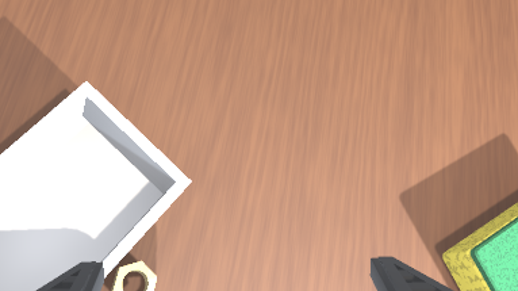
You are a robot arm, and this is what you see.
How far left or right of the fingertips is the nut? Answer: 4.1 centimetres to the left
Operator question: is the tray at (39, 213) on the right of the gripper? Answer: no
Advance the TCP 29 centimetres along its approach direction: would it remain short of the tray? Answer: no
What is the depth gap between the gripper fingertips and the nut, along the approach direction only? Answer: about 11.6 centimetres
